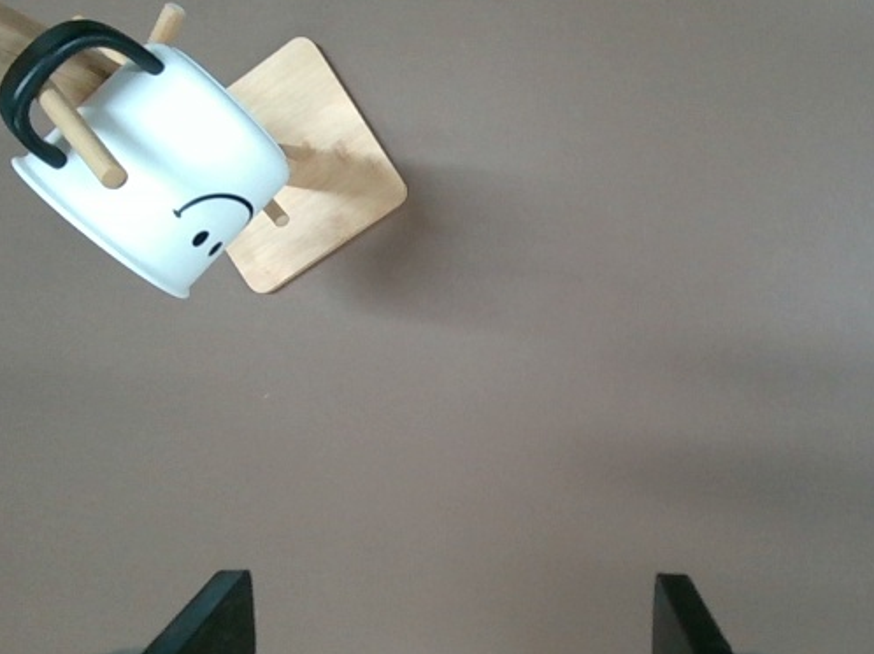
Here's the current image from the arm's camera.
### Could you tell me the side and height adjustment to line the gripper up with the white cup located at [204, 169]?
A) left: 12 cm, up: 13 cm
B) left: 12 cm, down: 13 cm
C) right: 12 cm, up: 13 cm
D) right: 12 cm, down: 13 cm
A) left: 12 cm, up: 13 cm

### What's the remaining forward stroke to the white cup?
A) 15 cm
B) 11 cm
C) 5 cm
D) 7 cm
A) 15 cm

